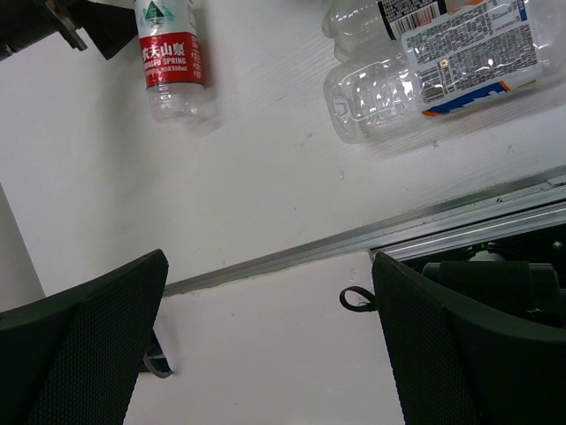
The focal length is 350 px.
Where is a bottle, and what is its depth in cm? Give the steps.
Location: (165, 21)
Endpoints: (144, 64), (200, 55)
Apparent size = √((200 − 144)² + (64 − 55)²) = 57 px
Actual size ≈ 6.0 cm
Distance from the camera = focal length × actual size / apparent size = 350 × 6.0 / 57 = 36.8 cm
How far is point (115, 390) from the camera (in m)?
0.105
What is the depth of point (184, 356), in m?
0.554
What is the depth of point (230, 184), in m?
0.425
